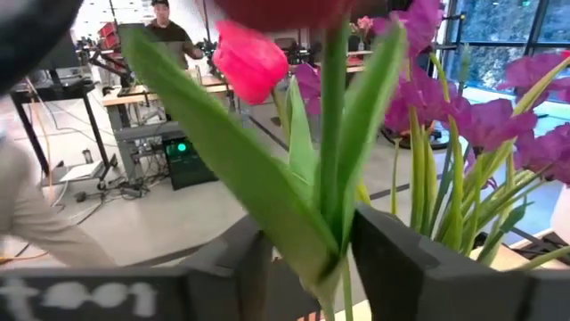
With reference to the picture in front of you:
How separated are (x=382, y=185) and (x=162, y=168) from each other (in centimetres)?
213.5

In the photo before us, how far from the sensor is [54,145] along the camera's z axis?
2.907m

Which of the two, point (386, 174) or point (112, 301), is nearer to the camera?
point (112, 301)

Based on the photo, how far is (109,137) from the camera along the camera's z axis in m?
2.970

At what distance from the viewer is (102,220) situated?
7.510 ft

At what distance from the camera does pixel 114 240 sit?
2066 mm

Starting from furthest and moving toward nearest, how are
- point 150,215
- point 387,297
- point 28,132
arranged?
1. point 28,132
2. point 150,215
3. point 387,297

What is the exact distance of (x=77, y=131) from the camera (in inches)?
114.62

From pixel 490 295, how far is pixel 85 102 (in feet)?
10.435

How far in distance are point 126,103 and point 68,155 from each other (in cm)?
95.8

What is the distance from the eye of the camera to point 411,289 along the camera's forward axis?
0.209 ft

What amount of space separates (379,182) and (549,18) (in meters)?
3.255

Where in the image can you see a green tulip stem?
(331, 134)

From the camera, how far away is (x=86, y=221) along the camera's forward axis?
228.4 centimetres

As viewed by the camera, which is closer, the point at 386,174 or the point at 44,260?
the point at 44,260

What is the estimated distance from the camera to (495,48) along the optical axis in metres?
4.111

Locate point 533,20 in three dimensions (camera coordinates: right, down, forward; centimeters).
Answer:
(319.9, -184.1, 369.9)

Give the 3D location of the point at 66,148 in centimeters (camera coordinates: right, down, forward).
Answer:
(-229.8, -15.5, 297.4)
